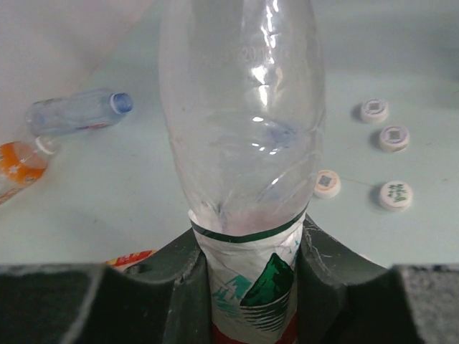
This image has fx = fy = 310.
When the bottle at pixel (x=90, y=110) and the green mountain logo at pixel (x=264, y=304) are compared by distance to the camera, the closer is the green mountain logo.
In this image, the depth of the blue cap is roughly 47.1cm.
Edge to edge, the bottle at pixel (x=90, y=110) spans 5.5cm.
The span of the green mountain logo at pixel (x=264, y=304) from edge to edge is 2.0cm.
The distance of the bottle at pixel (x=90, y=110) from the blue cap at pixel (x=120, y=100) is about 4.9cm.
